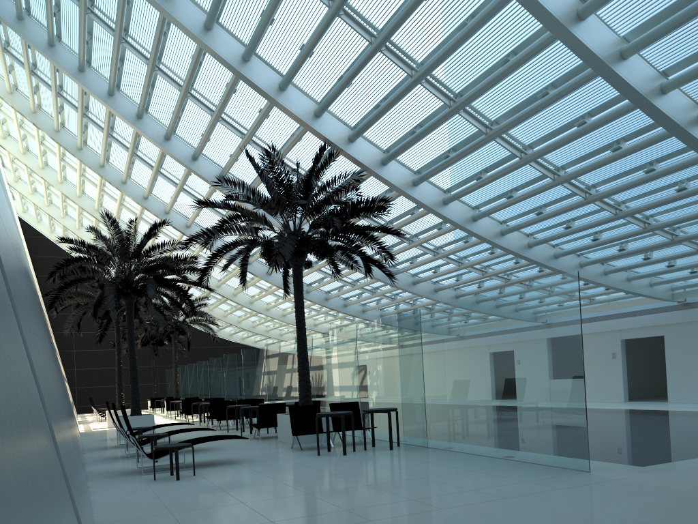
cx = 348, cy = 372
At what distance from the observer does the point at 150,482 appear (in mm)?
8971

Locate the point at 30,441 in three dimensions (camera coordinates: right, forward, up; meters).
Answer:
(-1.28, 2.38, -0.27)

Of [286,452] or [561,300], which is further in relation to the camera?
[286,452]

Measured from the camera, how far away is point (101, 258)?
16542 millimetres

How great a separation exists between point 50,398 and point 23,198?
36516mm

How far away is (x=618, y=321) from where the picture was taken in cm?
2142

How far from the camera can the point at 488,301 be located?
9489mm

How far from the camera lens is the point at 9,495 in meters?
1.45

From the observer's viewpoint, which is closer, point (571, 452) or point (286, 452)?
point (571, 452)

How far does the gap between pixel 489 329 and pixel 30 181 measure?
29949mm

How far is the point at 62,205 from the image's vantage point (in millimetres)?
31300

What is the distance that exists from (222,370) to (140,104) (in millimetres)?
12178

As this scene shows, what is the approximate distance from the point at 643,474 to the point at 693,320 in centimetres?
1384

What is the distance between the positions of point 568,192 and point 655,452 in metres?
6.88

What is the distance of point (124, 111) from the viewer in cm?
1769

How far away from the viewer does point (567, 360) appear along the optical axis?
8028 mm

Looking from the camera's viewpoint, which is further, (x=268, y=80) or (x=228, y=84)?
(x=228, y=84)

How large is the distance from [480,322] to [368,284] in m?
13.7

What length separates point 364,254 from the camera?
13.0 meters

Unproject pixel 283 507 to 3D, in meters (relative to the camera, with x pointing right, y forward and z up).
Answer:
(-0.73, 6.61, -1.50)

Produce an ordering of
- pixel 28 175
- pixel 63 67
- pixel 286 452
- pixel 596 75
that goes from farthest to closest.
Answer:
pixel 28 175
pixel 63 67
pixel 286 452
pixel 596 75

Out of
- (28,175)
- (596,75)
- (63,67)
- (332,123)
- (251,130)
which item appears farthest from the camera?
(28,175)

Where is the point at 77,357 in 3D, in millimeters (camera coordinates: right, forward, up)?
(-18092, 39581, 987)
